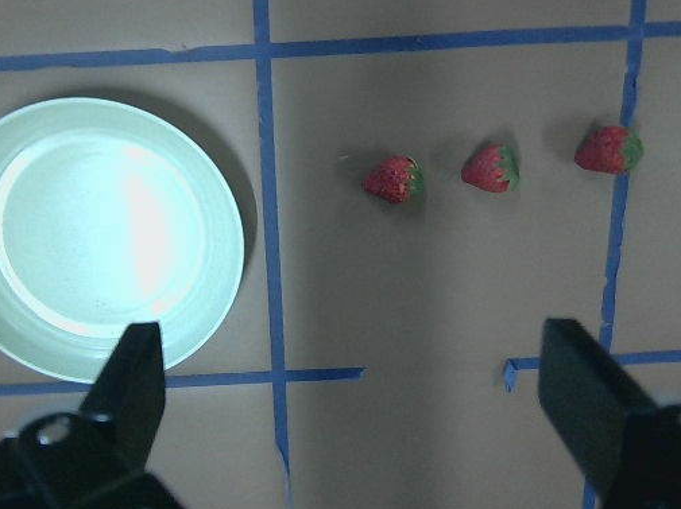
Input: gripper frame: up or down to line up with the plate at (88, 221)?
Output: down
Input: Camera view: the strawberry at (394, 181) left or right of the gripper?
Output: right
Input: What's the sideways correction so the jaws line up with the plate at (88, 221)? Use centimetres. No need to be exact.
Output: left 16 centimetres
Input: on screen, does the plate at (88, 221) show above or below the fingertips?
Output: above
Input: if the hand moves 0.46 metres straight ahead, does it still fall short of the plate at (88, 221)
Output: no
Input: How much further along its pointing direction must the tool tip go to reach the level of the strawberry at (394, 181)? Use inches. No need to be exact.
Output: 10 inches
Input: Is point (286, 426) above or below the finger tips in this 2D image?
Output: below
